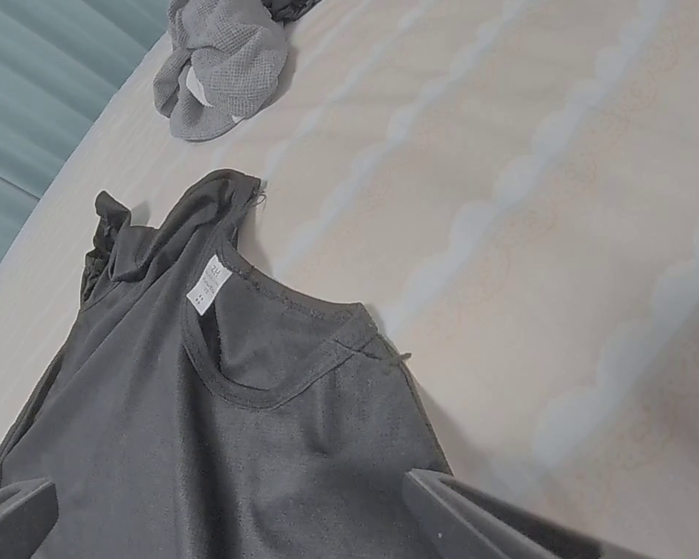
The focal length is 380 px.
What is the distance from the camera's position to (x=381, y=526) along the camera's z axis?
11.8cm

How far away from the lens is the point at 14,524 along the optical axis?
0.162 feet

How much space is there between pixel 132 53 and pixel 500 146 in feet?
4.965

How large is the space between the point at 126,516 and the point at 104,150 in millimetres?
709

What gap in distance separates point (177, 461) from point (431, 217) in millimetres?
166

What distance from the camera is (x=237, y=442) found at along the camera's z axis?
16.8 cm

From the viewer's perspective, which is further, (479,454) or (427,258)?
(427,258)

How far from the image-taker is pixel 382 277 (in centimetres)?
17.4

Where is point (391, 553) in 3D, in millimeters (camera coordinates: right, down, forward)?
(19, 88, 112)

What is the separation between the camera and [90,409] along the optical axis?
9.48 inches

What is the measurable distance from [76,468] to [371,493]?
9.31 inches

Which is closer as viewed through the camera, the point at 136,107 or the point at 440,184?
the point at 440,184

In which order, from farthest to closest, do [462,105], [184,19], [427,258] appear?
[184,19] > [462,105] > [427,258]

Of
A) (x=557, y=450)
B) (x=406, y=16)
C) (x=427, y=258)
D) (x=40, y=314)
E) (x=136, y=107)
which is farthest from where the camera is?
(x=136, y=107)

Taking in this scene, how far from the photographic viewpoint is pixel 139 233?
28.0cm

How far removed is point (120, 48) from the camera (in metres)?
1.112

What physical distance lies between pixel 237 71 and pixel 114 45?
4.258 feet

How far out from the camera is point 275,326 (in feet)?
0.618

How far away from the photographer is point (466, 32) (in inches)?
8.52

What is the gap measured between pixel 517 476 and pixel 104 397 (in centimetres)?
26.5

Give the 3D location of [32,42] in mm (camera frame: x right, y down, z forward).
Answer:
(-1053, -897, 912)

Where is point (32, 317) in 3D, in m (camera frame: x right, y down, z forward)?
(-0.470, 0.057, 0.439)

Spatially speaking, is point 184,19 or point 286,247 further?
point 184,19
